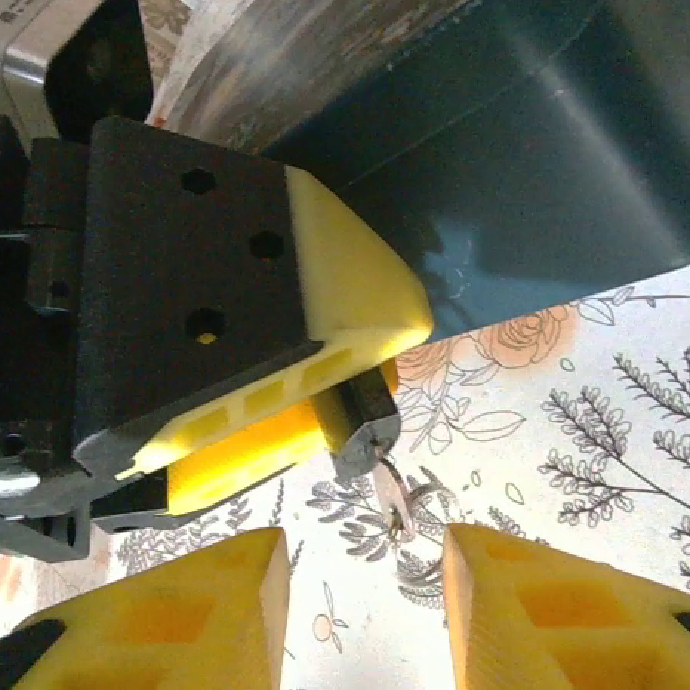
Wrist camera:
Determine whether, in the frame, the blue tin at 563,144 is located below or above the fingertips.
Above
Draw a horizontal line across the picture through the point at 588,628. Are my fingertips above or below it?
Above
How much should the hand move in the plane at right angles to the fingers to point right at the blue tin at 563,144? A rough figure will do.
Right by 1 in, up by 2 in
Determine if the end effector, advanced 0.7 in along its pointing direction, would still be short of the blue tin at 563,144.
Yes
